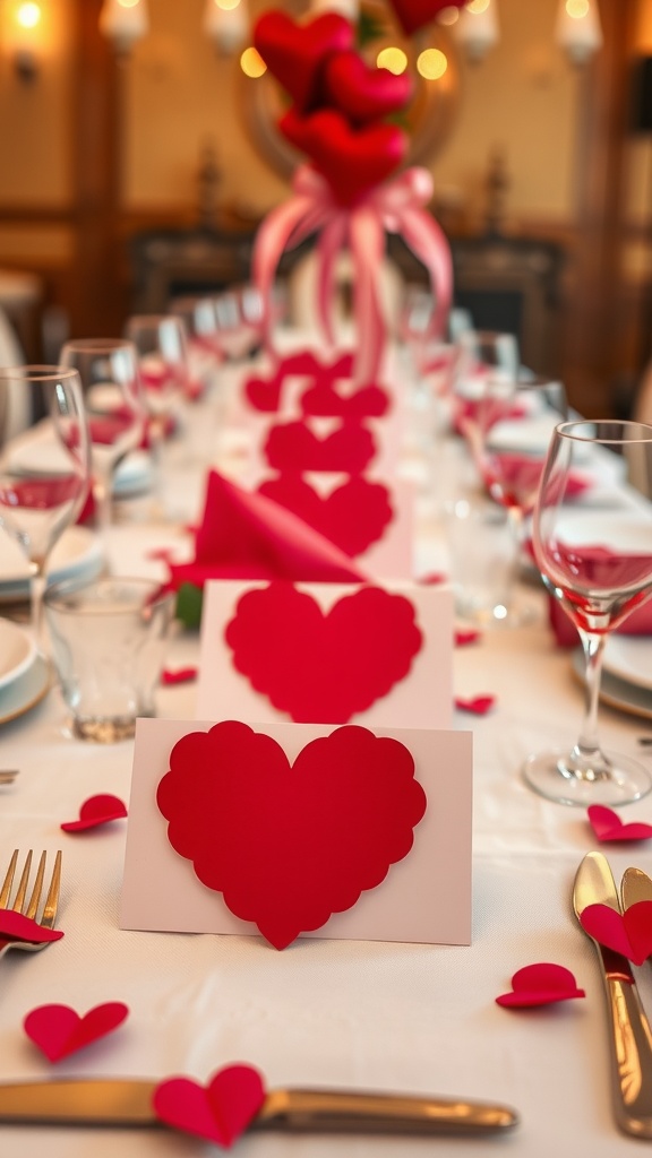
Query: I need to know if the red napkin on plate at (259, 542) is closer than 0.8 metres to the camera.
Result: Nope.
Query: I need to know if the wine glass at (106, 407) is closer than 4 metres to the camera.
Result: Yep.
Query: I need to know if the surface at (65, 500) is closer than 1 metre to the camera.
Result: Nope.
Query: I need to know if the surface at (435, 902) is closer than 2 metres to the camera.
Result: Yep.
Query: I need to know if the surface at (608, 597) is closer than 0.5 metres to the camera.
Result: Nope.
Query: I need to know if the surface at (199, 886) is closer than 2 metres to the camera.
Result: Yep.
